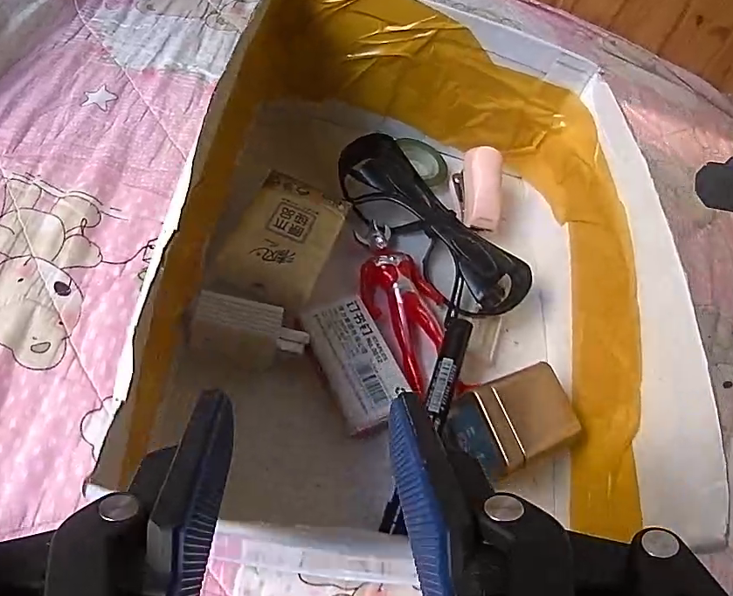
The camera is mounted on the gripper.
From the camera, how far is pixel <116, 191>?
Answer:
Approximately 12.0 inches.
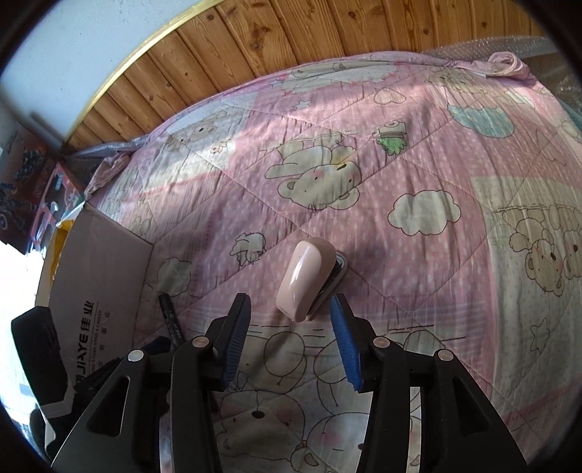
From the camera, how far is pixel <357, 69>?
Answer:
Approximately 11.6 inches.
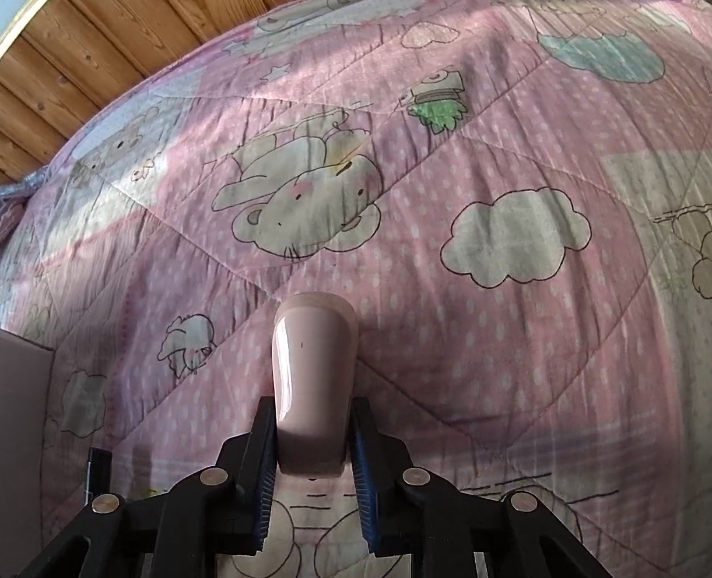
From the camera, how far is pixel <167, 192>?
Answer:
Approximately 9.1 inches.
